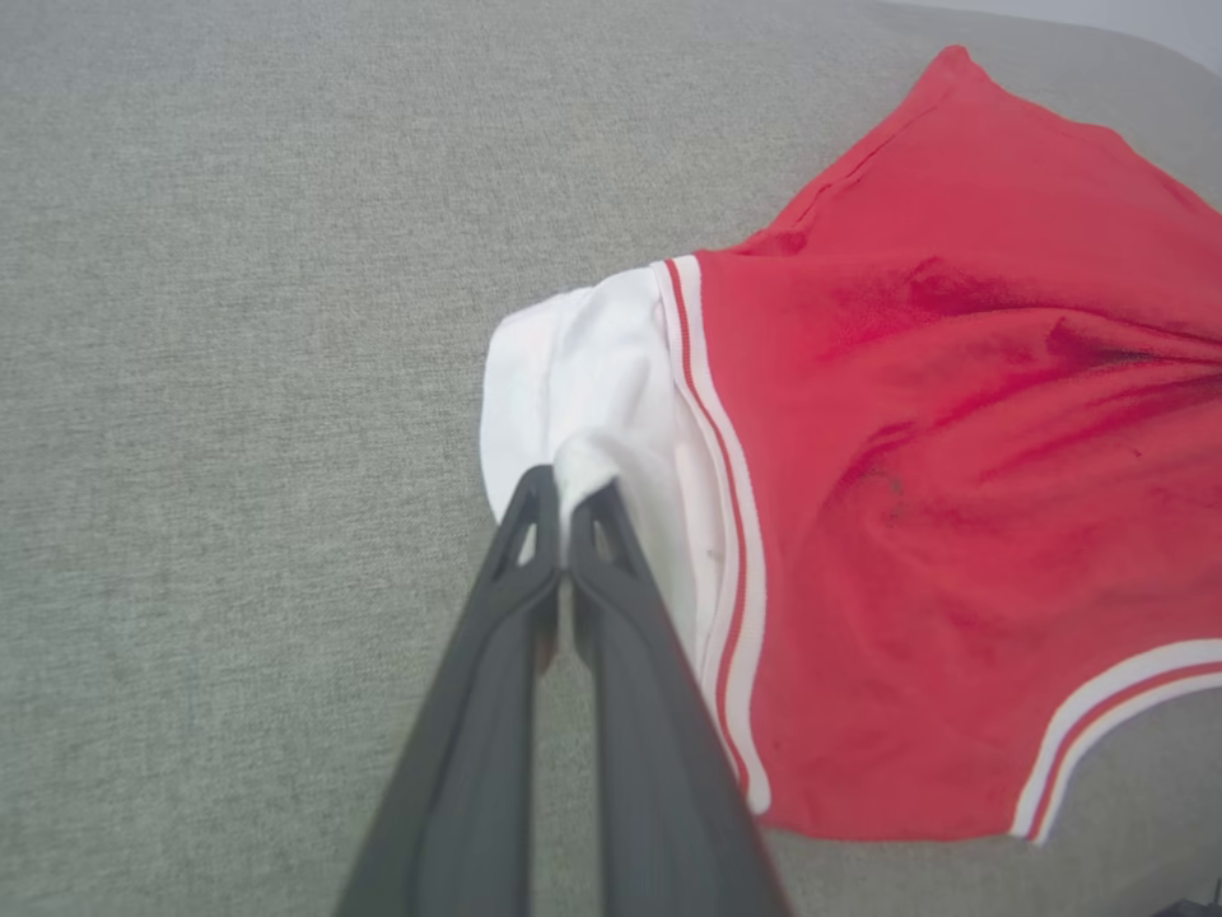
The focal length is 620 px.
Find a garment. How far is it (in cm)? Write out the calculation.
Location: (1007, 437)
Edges: (806, 187), (1132, 715)
Span in pixels = √((1132 − 806)² + (715 − 187)²) = 621 px
True span ≈ 22.1 cm
Depth = focal length × true span / span in pixels = 620 × 22.1 / 621 = 22.1 cm
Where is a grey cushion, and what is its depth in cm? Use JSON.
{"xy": [176, 224], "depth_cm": 21.0}
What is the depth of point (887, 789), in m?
0.159
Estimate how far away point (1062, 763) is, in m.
0.179
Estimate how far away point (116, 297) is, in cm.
19.3
